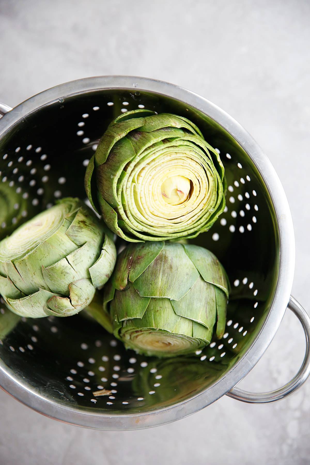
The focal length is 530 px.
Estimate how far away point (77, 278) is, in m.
0.39
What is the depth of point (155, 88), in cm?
38.6
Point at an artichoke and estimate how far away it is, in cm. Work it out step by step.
Position in the image: (156, 178)
Endpoints: (97, 148), (222, 211)
Apparent span = √((222 − 97)² + (211 − 148)²) = 140 px
True span ≈ 10.6 cm
Depth = focal length × true span / apparent span = 530 × 10.6 / 140 = 40.1 cm
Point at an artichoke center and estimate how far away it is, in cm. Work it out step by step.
Position in the image: (175, 190)
Endpoints: (165, 201), (187, 177)
Apparent span = √((187 − 165)² + (201 − 177)²) = 33 px
True span ≈ 2.5 cm
Depth = focal length × true span / apparent span = 530 × 2.5 / 33 = 40.2 cm
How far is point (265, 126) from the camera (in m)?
0.56
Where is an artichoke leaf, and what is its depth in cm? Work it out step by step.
Position in the image: (164, 276)
Endpoints: (139, 294), (190, 260)
Apparent span = √((190 − 139)² + (294 − 260)²) = 61 px
True span ≈ 4.7 cm
Depth = focal length × true span / apparent span = 530 × 4.7 / 61 = 40.8 cm
